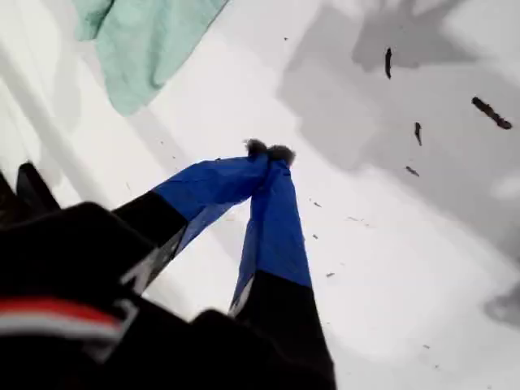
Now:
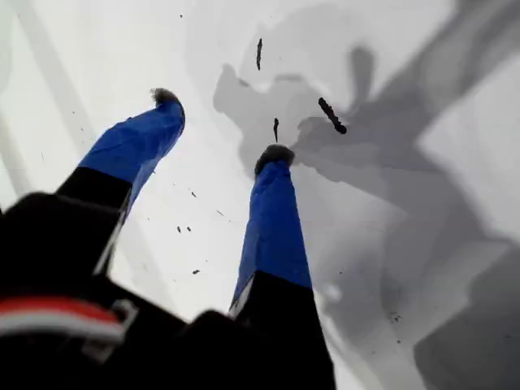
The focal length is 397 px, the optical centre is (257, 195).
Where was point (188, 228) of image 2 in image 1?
[315, 236]
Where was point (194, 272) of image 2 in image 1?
[328, 275]
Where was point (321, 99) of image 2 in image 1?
[475, 98]
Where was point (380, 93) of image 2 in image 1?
out of view
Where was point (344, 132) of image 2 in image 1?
[508, 127]
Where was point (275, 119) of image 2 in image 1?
[416, 123]
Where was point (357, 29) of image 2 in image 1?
[515, 25]
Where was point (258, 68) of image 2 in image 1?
[389, 77]
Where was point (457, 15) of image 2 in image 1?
out of view
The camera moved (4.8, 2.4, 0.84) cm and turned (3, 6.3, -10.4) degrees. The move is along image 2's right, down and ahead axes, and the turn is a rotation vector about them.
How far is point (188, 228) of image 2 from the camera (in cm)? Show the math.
Same point in image 1: (315, 236)
Lens distortion: small
Without the rotation = (315, 236) rotated by (-3, -6.3, 10.4) degrees = (261, 262)
Shift in x = 261 - 188 = 73 px
Pixels from centre = 261 - 257 = 4 px
Depth = (focal length * move right - pixels from centre * move ahead) / shift = (397 * 4.8 - 4 * 0.84) / 73 = (1905.6 - 3.36) / 73 = 1902.24 / 73 = 26.1 cm
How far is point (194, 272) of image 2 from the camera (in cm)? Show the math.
Same point in image 1: (328, 275)
Lens distortion: small
Without the rotation = (328, 275) rotated by (-3, -6.3, 10.4) degrees = (267, 303)
Shift in x = 267 - 194 = 73 px
Pixels from centre = 267 - 257 = 10 px
Depth = (focal length * move right - pixels from centre * move ahead) / shift = (397 * 4.8 - 10 * 0.84) / 73 = (1905.6 - 8.4) / 73 = 1897.2 / 73 = 26.0 cm
